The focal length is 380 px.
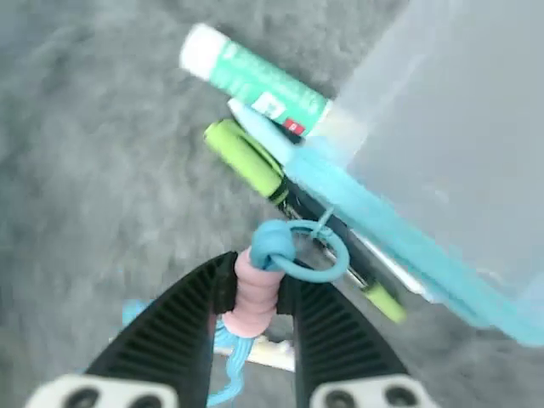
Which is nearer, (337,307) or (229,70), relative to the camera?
(337,307)

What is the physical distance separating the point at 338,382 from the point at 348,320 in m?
0.020

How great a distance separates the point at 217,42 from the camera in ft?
0.527

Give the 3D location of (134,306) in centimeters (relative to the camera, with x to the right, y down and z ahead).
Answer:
(-7.8, 5.5, 20.7)

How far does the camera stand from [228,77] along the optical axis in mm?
165

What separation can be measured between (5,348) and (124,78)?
0.168 m

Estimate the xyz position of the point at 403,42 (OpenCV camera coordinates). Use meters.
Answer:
(0.054, -0.071, 0.168)

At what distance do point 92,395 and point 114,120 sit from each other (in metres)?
0.135

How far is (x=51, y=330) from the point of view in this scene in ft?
0.695

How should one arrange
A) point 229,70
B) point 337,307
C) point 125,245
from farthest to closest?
point 125,245 → point 229,70 → point 337,307

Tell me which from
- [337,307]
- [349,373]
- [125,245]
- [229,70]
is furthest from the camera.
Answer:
[125,245]

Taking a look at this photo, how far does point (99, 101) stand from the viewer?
176 mm

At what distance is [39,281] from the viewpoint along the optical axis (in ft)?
0.667

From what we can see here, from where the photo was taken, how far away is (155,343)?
8.9 cm

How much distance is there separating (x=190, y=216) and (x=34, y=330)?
11.2 cm

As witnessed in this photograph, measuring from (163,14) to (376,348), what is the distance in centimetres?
15.6

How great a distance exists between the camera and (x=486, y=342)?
216 mm

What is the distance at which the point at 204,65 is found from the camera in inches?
6.47

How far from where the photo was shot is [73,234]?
195 millimetres

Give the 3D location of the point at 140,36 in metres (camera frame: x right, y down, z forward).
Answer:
(-0.061, -0.074, 0.168)

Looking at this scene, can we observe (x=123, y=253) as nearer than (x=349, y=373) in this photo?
No

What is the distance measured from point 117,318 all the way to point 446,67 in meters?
0.207
